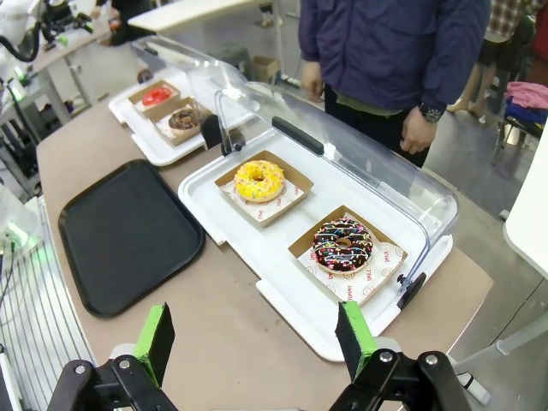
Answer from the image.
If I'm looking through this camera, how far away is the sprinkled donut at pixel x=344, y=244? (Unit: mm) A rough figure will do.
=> 458 millimetres
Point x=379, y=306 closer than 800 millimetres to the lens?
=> yes
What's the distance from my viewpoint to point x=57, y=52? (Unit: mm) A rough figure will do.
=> 1424 millimetres
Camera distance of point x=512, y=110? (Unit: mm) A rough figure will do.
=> 1379 millimetres
